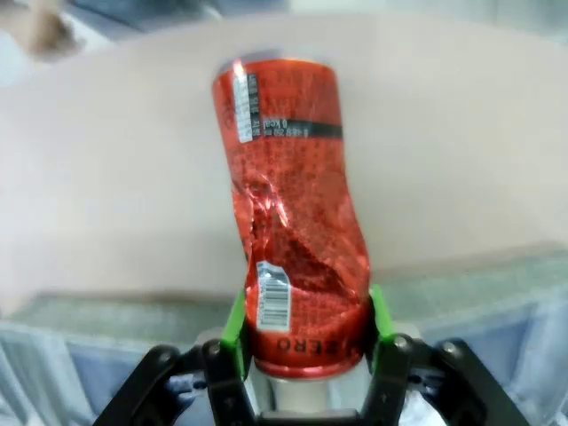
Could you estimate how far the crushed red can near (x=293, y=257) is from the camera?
It's 11.3 cm away.

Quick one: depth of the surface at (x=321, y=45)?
Around 23.4 cm.

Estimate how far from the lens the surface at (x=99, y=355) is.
30.8 cm.

